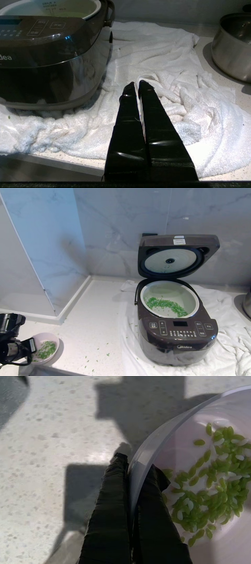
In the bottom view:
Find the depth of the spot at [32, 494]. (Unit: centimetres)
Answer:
17.1
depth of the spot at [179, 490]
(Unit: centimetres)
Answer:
15.9
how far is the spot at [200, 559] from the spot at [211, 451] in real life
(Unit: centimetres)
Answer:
7.9
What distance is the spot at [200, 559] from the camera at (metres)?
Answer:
0.165
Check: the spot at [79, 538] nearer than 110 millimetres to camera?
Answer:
nope
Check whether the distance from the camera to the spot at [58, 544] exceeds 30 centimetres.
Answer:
nope
